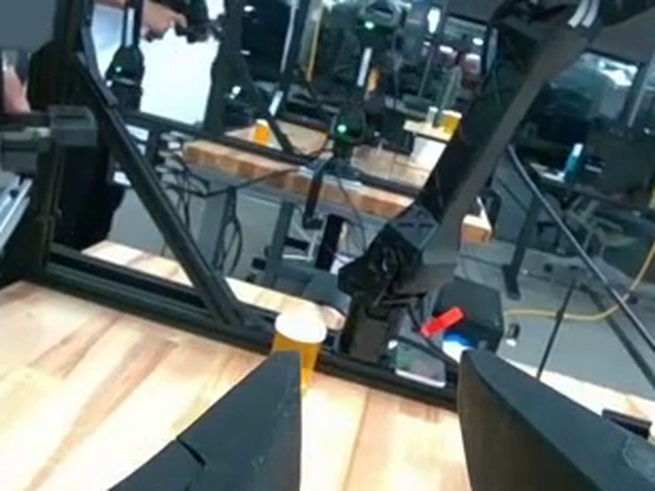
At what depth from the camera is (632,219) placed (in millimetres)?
3777

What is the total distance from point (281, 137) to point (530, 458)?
5.948 feet

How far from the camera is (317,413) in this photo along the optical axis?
603 millimetres

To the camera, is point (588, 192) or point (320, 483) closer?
point (320, 483)

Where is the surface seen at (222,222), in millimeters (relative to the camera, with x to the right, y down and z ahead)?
(-275, -61, 1821)

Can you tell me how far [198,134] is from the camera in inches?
72.37

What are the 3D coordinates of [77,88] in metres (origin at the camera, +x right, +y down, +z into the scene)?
(-0.233, -0.147, 0.653)

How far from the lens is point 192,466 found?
0.224 ft

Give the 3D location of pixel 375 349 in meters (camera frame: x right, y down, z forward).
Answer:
(0.047, 0.103, 0.683)

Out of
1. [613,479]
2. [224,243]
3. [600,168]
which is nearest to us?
[613,479]

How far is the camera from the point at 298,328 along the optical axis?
0.615 m

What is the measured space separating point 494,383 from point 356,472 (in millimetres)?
460

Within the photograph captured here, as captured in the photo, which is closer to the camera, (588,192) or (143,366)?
(143,366)

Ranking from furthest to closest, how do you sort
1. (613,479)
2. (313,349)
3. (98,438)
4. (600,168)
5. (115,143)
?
(600,168), (115,143), (313,349), (98,438), (613,479)

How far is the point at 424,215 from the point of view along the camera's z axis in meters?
0.641

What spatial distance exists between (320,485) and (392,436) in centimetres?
11.4

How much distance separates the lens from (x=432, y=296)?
0.688 meters

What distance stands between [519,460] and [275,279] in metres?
2.235

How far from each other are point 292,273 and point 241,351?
5.158ft

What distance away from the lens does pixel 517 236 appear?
435.6 centimetres

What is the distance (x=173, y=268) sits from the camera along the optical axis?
81.9 cm

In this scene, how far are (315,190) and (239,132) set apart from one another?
1.166ft

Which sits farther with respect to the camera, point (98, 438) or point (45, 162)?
point (45, 162)
